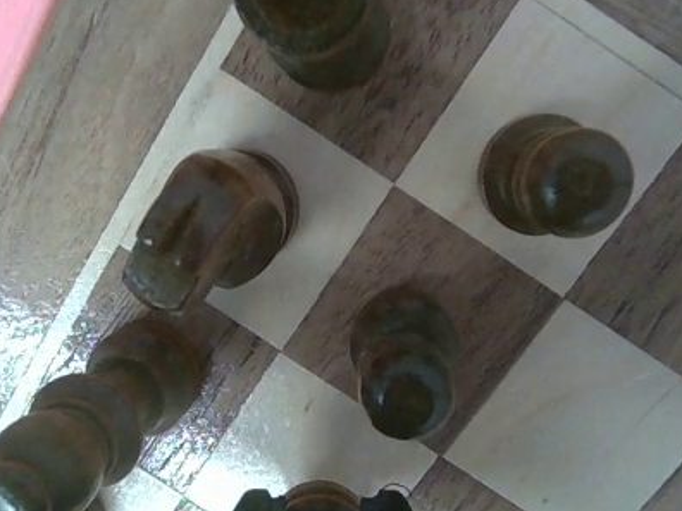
The distance between the lens and the surface at (150, 403) is 9.0 cm.
The picture puts the surface at (140, 353) at a depth of 9.6 cm.
The range from the camera to the surface at (448, 308) is 10.0 cm.
Looking through the camera, the surface at (496, 31) is about 9.3 cm away.
The surface at (210, 446) has a depth from the camera of 10.7 cm.
